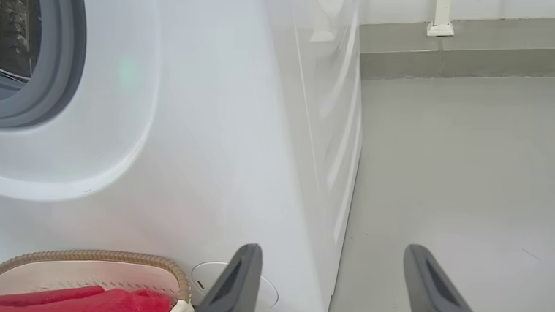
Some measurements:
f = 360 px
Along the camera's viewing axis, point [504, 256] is 0.488 m out.
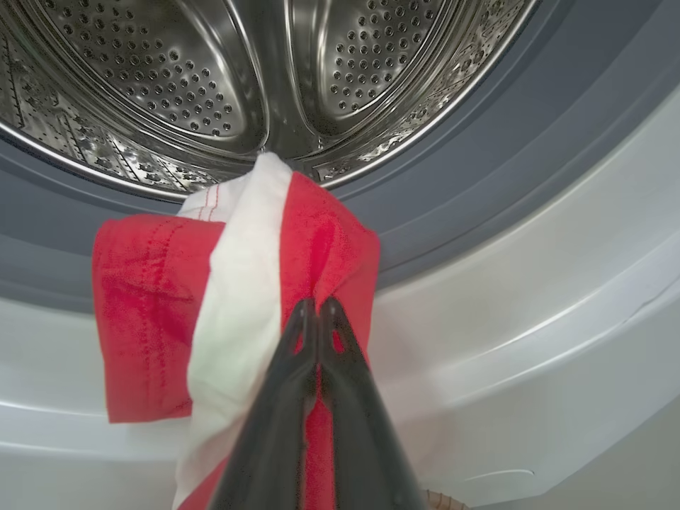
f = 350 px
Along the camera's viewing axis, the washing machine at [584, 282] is 0.149 m out.
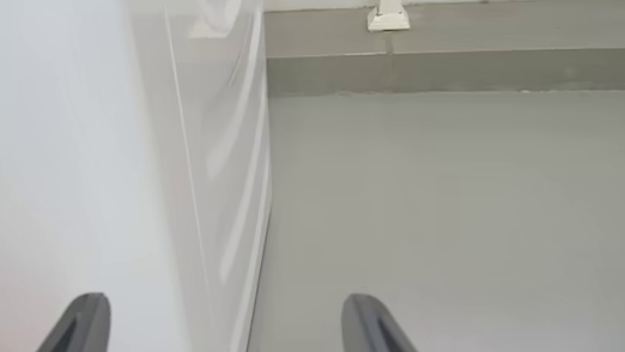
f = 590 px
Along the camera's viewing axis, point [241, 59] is 0.510 m out.
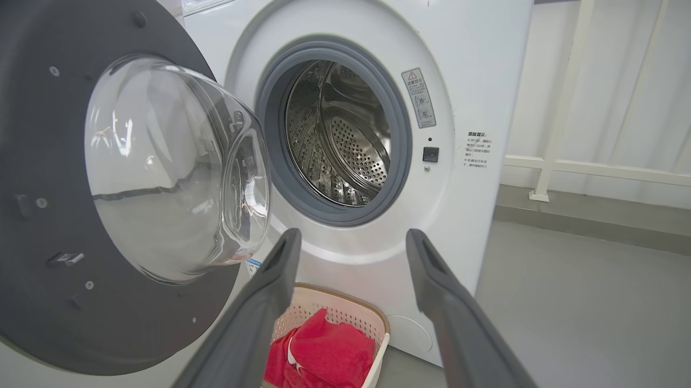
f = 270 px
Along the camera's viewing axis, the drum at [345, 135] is 0.856 m out.
